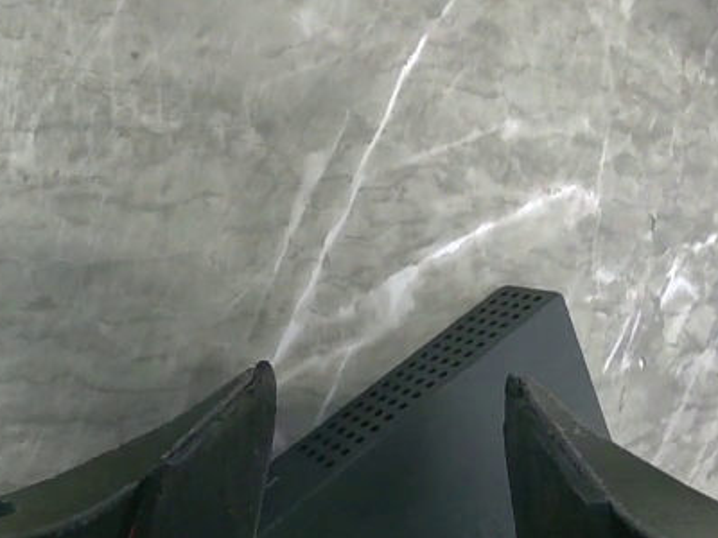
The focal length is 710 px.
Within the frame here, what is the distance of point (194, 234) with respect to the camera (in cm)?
17.5

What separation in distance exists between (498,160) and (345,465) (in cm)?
10.7

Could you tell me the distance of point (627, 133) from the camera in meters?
0.255

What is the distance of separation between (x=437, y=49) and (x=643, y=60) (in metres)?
0.097

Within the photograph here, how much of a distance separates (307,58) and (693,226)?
181mm

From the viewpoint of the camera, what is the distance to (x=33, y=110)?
0.512 ft

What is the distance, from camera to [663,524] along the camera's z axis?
69 millimetres

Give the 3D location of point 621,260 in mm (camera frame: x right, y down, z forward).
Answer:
(99, -3, 258)

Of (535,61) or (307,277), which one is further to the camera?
(535,61)

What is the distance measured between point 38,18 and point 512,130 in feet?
0.449

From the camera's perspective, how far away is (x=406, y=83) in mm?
204

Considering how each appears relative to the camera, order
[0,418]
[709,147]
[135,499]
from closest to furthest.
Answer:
[135,499]
[0,418]
[709,147]

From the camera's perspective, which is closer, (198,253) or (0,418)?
(0,418)

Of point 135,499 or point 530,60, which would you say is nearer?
point 135,499

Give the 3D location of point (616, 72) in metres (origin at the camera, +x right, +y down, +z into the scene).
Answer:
(0.093, -0.071, 0.250)

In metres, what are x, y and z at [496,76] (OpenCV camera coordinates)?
(0.043, -0.061, 0.221)

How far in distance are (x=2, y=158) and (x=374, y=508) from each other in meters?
0.123

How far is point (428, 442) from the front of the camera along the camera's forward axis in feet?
0.642

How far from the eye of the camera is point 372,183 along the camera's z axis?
0.658 ft

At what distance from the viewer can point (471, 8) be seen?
8.45 inches

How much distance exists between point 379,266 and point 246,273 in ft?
0.132

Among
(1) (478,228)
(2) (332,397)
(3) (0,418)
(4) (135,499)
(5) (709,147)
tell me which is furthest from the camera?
(5) (709,147)

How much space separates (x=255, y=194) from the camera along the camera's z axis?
0.600 feet
